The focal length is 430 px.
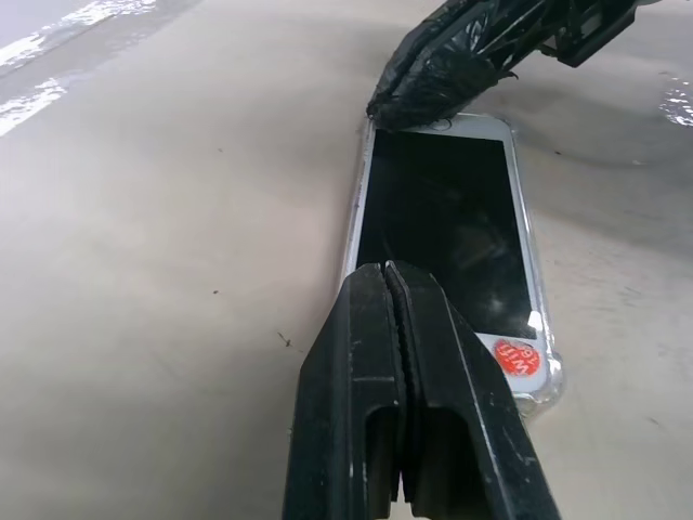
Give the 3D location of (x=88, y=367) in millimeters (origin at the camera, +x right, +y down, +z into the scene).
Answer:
(-62, 26, 102)

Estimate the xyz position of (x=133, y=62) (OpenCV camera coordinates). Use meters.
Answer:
(-0.101, -0.095, 0.200)

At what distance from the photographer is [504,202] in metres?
0.14

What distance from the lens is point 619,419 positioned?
9.8 cm

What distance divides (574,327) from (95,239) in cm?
14.0

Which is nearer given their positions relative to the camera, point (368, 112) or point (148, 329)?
point (148, 329)

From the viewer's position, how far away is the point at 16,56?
20.3cm

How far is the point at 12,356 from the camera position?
0.10 m

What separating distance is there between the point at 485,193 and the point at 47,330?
0.14 metres

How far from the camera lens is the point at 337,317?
73 millimetres

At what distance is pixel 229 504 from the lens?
0.08 metres

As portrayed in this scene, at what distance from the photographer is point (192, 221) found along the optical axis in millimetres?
133

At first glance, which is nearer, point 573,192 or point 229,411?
point 229,411

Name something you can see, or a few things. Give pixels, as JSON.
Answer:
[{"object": "clear plastic phone case", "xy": [546, 375]}]

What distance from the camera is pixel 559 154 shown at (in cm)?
16.1

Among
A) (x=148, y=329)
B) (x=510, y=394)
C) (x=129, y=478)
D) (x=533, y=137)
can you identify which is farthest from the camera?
(x=533, y=137)

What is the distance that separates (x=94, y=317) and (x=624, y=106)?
0.714 feet
